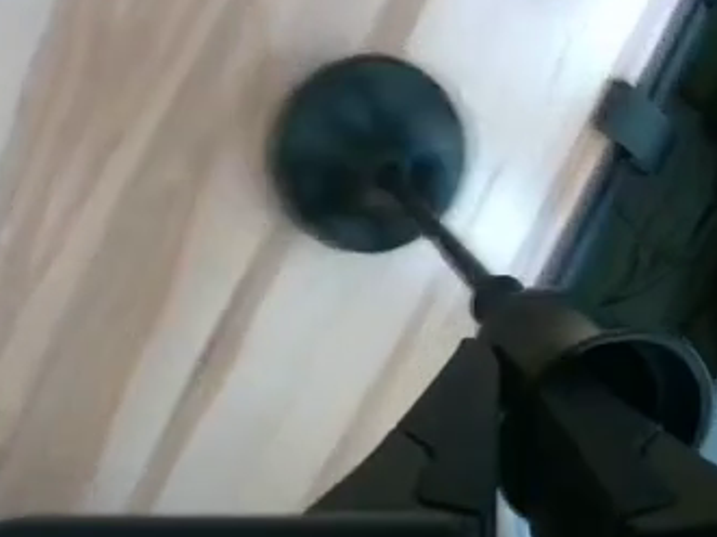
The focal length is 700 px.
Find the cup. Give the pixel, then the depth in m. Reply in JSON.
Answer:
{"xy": [646, 380], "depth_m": 0.095}

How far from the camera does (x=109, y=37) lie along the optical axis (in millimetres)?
221

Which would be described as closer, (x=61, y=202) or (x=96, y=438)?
(x=61, y=202)

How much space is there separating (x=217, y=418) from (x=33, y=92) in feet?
0.456

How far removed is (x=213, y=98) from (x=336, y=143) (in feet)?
0.146

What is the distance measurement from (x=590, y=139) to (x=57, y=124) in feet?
0.774

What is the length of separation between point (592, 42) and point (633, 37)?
0.026m

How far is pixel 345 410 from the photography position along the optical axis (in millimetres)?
322

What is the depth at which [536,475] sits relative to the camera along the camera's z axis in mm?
85

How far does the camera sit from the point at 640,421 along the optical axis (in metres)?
0.074

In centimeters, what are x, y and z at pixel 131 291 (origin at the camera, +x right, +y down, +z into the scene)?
(-7.7, 0.8, 25.3)

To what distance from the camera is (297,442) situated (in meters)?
0.315

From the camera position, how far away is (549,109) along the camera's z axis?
317 mm

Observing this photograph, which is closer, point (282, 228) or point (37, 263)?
point (37, 263)

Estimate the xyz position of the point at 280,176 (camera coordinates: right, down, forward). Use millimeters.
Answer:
(-28, -34, 262)

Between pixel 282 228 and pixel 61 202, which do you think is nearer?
pixel 61 202

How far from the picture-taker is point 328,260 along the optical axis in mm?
288

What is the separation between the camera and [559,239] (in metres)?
0.352
